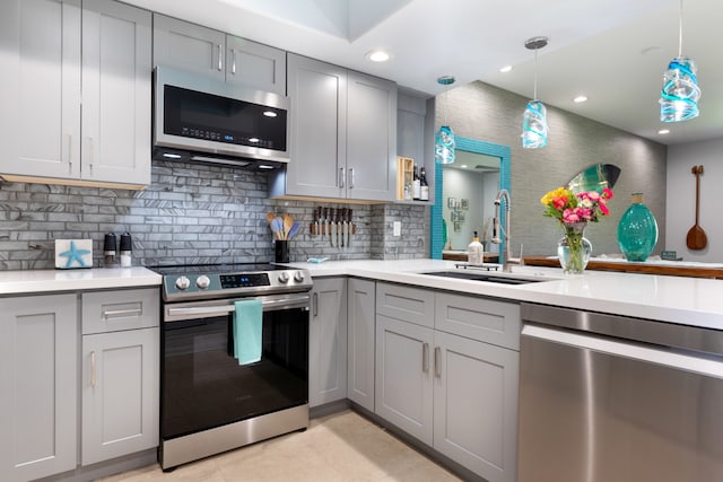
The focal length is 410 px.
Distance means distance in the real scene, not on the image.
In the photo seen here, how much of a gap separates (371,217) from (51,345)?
7.65ft

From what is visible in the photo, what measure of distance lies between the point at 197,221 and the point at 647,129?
690 cm

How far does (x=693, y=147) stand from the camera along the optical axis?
24.1 feet

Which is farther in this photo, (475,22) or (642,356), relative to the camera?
(475,22)

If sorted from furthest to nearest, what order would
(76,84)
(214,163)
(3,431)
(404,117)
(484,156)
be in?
(484,156)
(404,117)
(214,163)
(76,84)
(3,431)

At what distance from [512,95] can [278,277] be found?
11.9 feet

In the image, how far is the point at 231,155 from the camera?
8.00 feet

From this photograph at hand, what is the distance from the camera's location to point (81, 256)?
7.14 ft

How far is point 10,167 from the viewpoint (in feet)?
6.16

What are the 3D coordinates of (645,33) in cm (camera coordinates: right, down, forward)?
(235, -172, 340)

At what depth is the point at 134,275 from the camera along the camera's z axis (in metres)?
1.92

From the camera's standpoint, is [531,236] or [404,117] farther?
[531,236]

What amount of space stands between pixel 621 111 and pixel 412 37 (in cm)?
441

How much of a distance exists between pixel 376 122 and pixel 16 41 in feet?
6.83

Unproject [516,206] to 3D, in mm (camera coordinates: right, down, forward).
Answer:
(1714, -386, 4543)

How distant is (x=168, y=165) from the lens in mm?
2549

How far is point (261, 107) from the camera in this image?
2518 mm

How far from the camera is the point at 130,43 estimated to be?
7.07 feet

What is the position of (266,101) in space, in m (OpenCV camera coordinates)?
(-0.59, -0.86, 2.53)

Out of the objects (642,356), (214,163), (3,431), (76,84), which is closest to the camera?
(642,356)

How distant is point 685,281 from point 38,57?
3.22m

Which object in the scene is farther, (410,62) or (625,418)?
(410,62)

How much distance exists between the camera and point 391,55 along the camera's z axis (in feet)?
8.92
